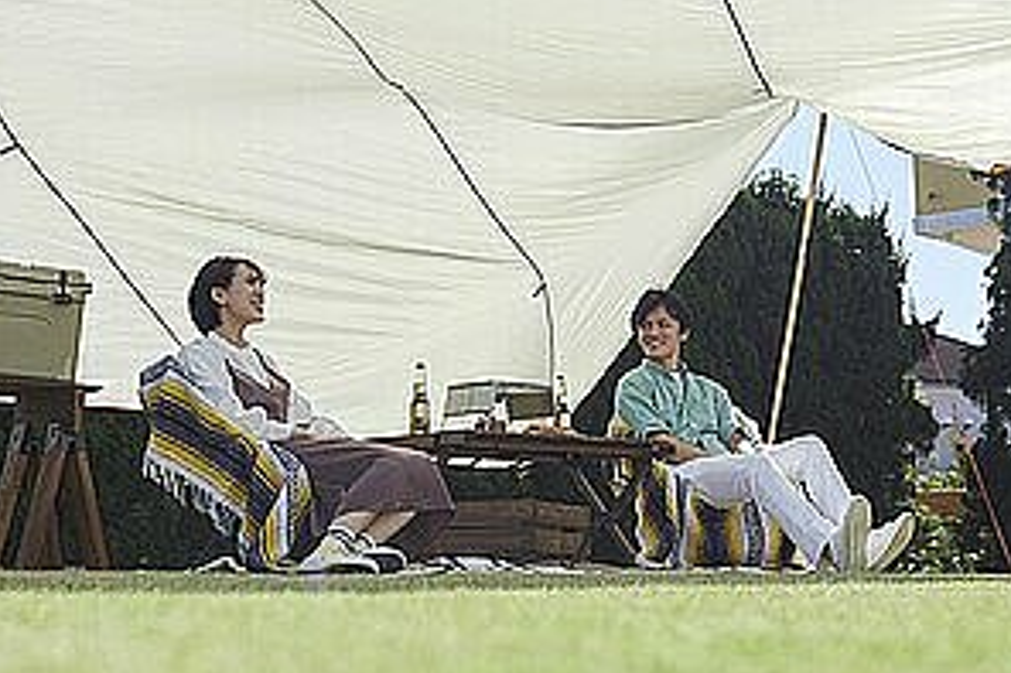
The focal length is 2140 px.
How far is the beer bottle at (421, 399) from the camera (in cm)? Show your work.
Endpoints: (420, 362), (419, 435)
Physical size ~ 23.8 cm
Size in pixels = sqrt((420 - 419)**2 + (435 - 362)**2) = 73 px
Depth = focal length * physical size / size in pixels = 2140 * 23.8 / 73 = 697.7 cm
